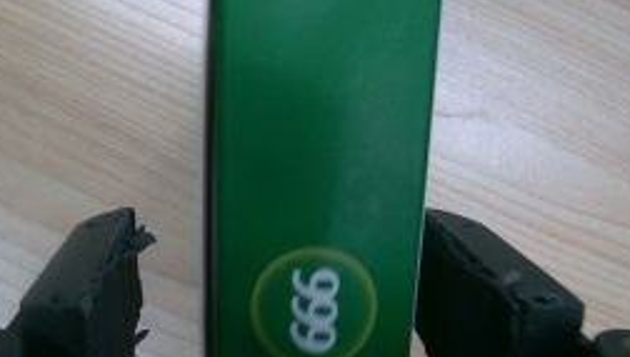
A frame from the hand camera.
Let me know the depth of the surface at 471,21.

Estimated at 21.4 cm.

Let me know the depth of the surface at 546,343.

Estimated at 7.6 cm.

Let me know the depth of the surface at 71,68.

Estimated at 19.3 cm.

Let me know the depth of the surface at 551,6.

Estimated at 21.8 cm.

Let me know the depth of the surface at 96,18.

Estimated at 19.3 cm.

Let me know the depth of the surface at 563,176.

Estimated at 22.8 cm.

